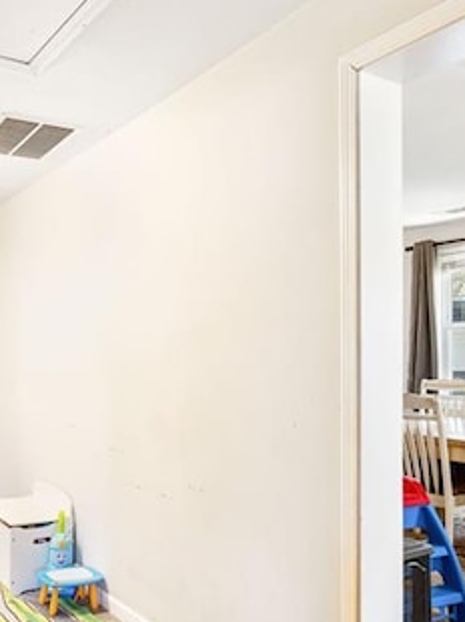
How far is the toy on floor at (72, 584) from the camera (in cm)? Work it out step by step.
Endpoints: (39, 589), (102, 589)
True size ≈ 29.8 cm
Size in the image = 102 − 39 = 63 px
Focal length ≈ 650 px
Distance from the camera = focal length × true size / size in the image = 650 × 29.8 / 63 = 307.5 cm
